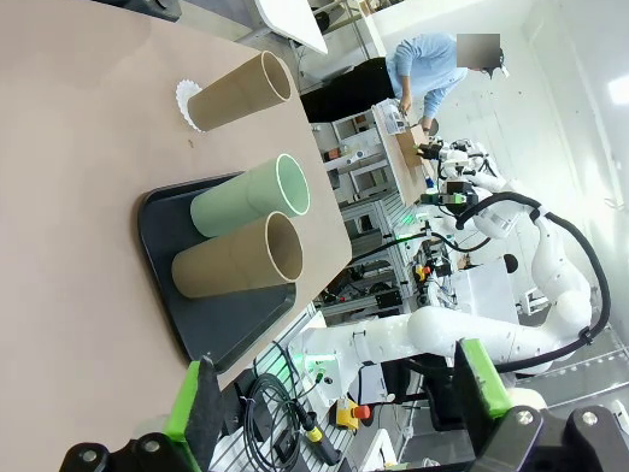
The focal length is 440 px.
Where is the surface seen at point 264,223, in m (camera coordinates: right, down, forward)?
(-0.057, -0.014, 0.496)

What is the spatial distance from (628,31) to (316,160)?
132.57 inches

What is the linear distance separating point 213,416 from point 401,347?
3.126 feet

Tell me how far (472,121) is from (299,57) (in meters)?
2.480

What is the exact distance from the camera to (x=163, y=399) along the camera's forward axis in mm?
482

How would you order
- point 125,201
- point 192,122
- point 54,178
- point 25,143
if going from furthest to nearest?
point 192,122
point 125,201
point 54,178
point 25,143

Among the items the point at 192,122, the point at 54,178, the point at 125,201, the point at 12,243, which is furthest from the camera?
the point at 192,122

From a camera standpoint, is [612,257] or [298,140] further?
[612,257]

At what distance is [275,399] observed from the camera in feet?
3.078

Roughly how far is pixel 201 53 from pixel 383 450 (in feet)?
4.061

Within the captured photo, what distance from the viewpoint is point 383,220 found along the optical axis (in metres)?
2.728

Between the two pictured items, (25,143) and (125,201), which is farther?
(125,201)

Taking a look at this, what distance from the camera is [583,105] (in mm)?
4110

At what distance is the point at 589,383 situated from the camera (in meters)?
3.772

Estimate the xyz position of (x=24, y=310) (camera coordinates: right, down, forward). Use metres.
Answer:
(-0.278, 0.072, 0.350)

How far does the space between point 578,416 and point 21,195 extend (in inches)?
18.52

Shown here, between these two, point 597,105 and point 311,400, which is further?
point 597,105

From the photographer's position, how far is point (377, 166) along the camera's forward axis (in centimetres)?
303.3

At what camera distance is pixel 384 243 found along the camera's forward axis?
274.2cm

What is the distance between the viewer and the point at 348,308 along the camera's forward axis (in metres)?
2.741

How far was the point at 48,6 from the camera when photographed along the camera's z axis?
0.434 m

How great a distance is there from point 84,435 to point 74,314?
12.7 cm

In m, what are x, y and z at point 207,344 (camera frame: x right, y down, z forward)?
(-0.147, 0.152, 0.580)
